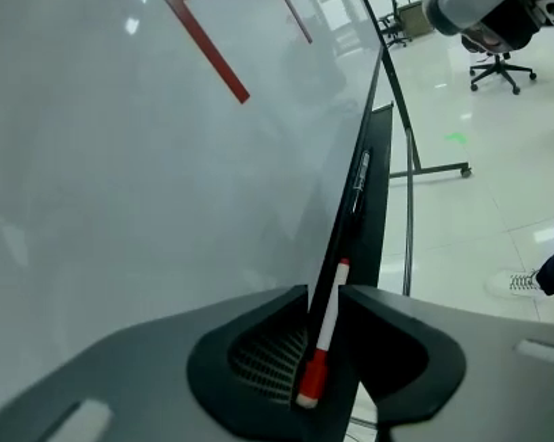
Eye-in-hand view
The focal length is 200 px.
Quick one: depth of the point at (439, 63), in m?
That's 1.537m.

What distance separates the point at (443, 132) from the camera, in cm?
The camera is 106.3cm from the point at (443, 132).

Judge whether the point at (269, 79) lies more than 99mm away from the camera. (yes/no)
Yes

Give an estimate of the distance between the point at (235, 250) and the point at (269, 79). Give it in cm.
~12.3cm

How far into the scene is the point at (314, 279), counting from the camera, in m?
About 0.165m.

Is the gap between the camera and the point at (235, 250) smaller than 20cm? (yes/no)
Yes

